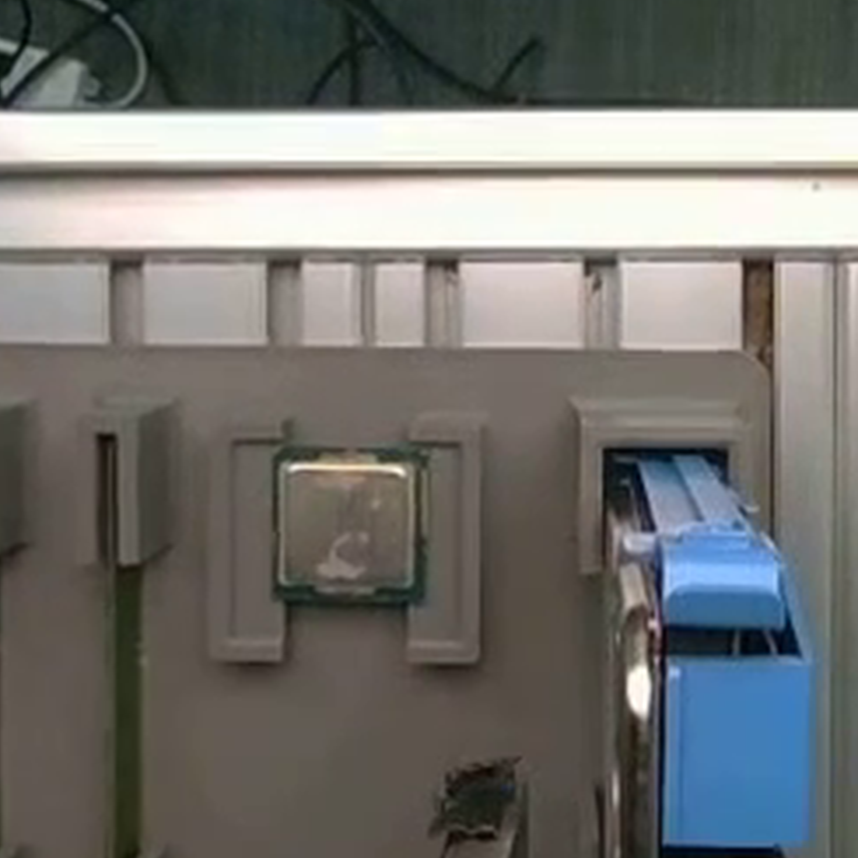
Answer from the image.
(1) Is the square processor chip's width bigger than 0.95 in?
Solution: Yes.
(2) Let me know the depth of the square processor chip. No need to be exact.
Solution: 13 in.
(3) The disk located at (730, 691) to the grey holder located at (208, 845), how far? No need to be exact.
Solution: 8 in.
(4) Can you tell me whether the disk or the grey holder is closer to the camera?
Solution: The disk.
